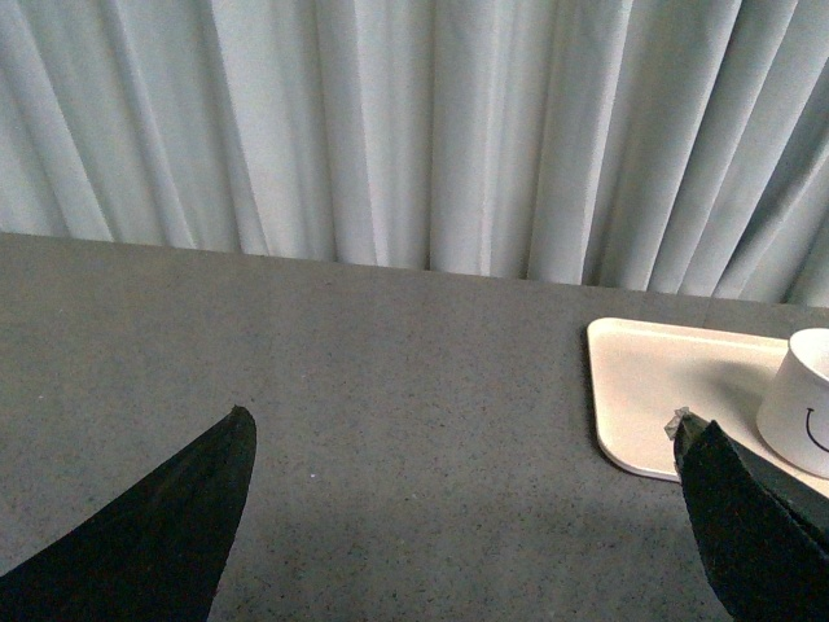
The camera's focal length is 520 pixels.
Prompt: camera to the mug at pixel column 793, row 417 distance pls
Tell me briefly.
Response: It's about 38.8cm away.

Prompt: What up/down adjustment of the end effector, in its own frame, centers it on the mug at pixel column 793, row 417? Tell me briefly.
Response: You'd move 19.0cm down.

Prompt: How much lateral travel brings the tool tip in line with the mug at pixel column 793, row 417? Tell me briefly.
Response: Something like 27.9cm to the right.

